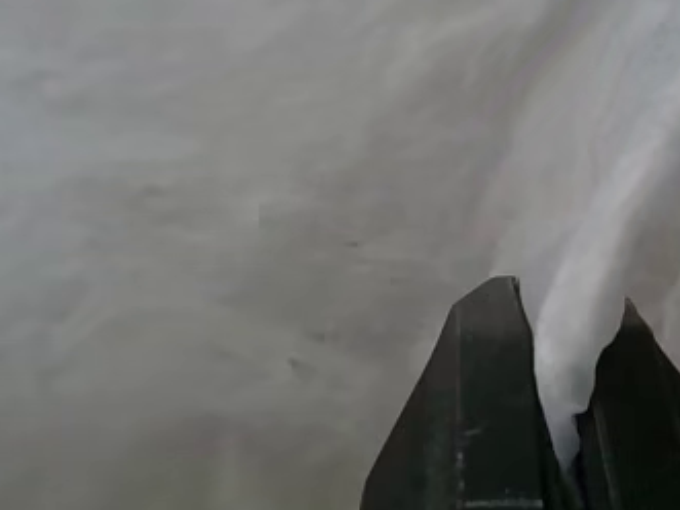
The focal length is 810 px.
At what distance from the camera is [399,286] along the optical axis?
0.374ft

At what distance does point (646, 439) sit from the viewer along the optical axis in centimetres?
6.1

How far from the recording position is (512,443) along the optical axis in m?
0.06

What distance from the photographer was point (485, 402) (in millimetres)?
66

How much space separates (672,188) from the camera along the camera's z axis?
0.247 feet

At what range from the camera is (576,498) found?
6.3cm

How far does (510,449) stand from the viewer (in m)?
0.06

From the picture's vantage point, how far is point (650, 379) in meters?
0.07

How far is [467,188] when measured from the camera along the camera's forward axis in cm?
12.4
